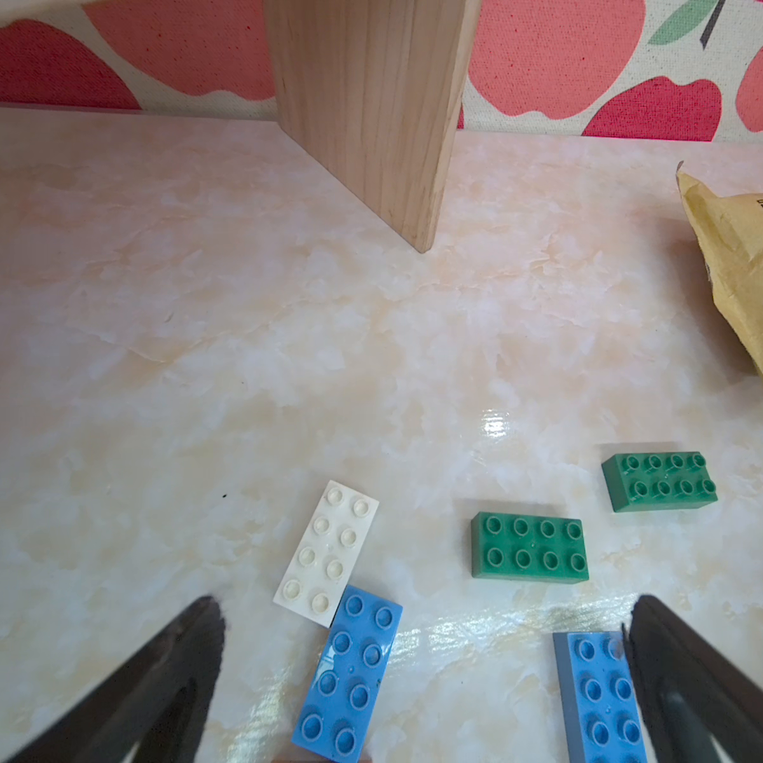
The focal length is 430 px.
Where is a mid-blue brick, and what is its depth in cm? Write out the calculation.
Position in the image: (332, 724)
Opposite edges: (317, 665), (379, 686)
Apparent size = sqrt((379 - 317)^2 + (686 - 665)^2) = 65 px
Actual size ≈ 3.1 cm
Distance from the camera = focal length * actual size / apparent size = 430 * 3.1 / 65 = 20.5 cm
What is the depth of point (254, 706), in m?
0.209
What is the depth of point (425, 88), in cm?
27.1
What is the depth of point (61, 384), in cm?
27.1
